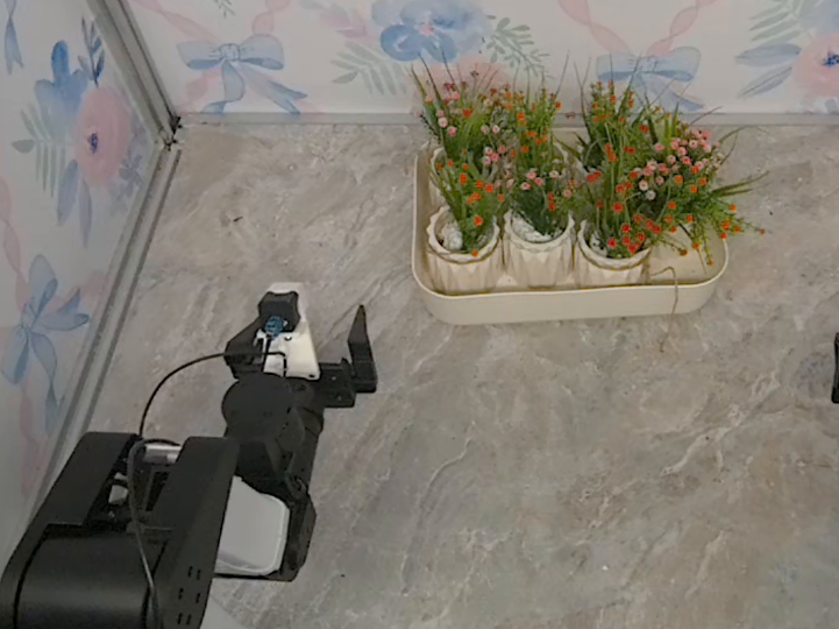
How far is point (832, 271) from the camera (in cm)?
107.8
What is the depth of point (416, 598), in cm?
83.4
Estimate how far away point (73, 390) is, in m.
1.024
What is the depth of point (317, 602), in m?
0.833
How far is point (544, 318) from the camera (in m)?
1.033
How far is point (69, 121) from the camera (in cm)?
103.2
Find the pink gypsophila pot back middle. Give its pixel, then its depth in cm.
(541, 220), 101.7 cm
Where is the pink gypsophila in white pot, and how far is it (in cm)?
(462, 117), 100.1 cm
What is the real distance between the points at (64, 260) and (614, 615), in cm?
71.4
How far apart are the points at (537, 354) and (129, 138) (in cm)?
65.2
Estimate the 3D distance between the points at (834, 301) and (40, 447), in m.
0.935
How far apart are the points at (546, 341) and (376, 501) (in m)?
0.259
